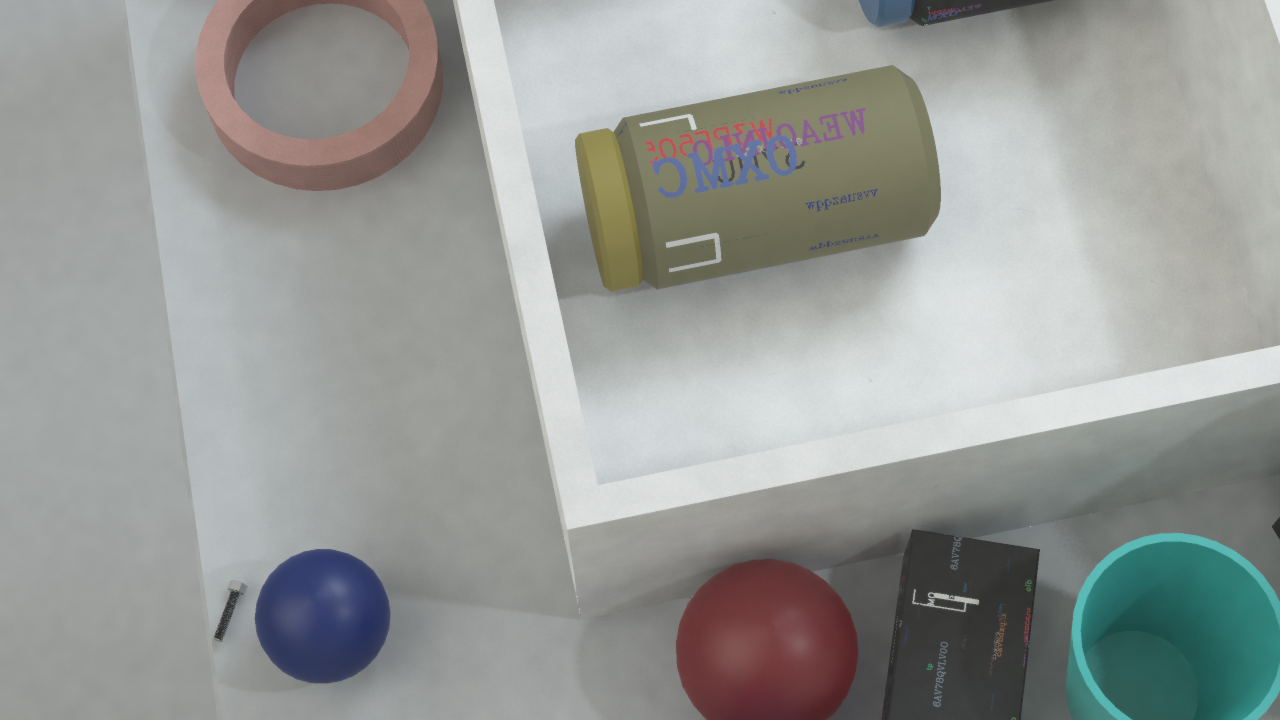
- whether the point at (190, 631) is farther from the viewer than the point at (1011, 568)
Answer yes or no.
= Yes.
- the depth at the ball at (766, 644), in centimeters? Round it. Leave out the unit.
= 82
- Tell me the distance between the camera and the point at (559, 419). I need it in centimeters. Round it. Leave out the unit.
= 79
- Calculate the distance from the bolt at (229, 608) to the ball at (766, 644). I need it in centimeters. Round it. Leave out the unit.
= 21
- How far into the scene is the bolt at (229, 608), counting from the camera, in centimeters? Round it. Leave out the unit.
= 89
